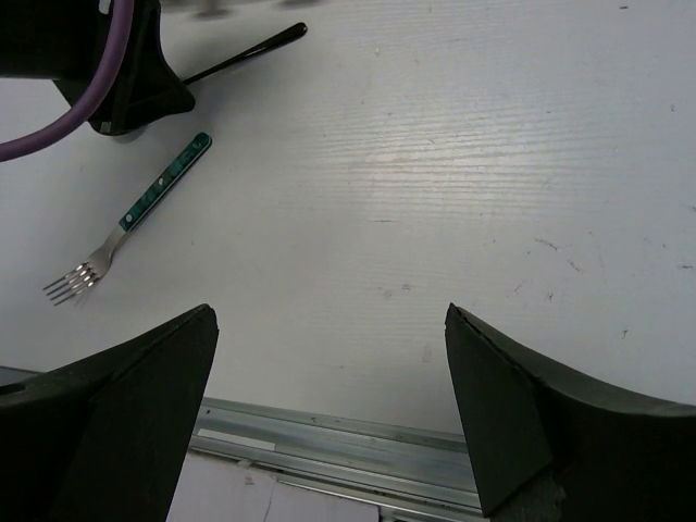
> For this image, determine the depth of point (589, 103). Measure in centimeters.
approx. 28.2 cm
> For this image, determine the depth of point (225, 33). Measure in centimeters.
approx. 35.8 cm
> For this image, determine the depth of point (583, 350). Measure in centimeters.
approx. 28.6 cm
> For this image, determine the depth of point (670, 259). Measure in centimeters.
approx. 27.1 cm
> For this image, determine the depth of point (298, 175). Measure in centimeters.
approx. 34.2 cm
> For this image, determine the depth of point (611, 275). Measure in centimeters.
approx. 28.1 cm
